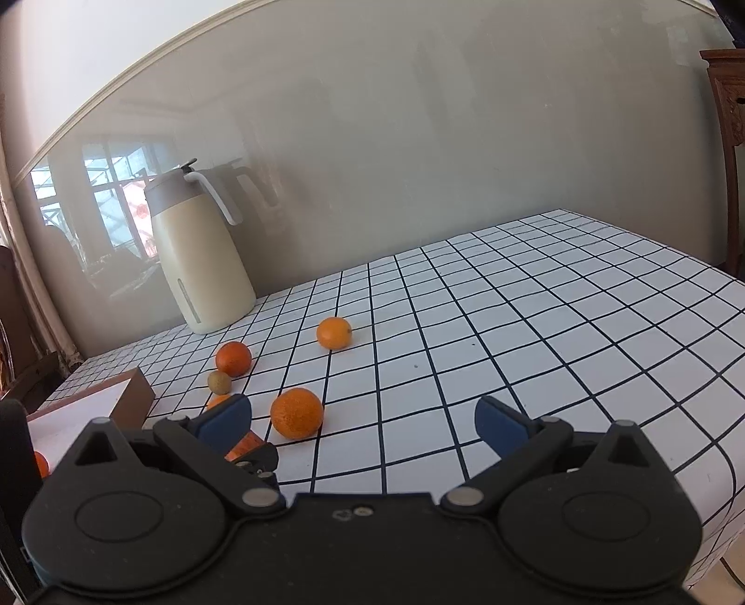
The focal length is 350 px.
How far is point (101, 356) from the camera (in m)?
0.662
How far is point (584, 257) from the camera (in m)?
0.357
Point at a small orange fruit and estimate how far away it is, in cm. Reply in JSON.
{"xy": [296, 412], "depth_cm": 23.5}
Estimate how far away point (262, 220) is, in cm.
59.4
